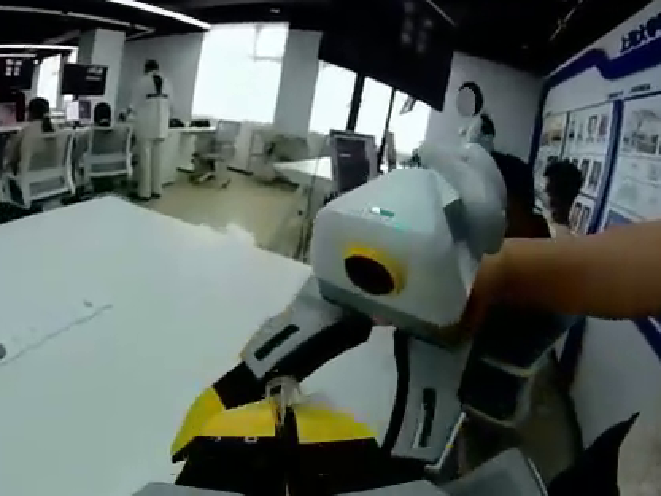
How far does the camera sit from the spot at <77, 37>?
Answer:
Approx. 4.1 metres.
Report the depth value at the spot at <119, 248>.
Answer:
Approx. 0.7 metres.
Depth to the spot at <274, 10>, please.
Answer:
Approx. 3.9 metres.
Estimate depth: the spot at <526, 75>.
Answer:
Approx. 3.6 metres.
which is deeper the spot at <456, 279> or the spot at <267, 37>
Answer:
The spot at <267, 37>.
